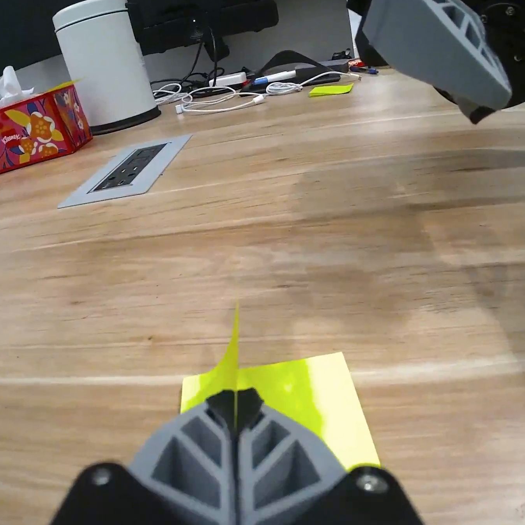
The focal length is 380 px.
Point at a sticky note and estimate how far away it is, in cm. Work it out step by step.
Location: (320, 89)
Edges: (310, 91), (352, 87)
Apparent size = sqrt((352 - 310)^2 + (91 - 87)^2) = 42 px
Actual size ≈ 8.0 cm
Distance from the camera = focal length * actual size / apparent size = 380 * 8.0 / 42 = 72.4 cm
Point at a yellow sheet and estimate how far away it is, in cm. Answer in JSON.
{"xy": [310, 389], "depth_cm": 16.6}
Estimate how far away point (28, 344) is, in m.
0.236
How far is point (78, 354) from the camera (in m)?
0.219
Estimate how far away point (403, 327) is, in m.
0.187
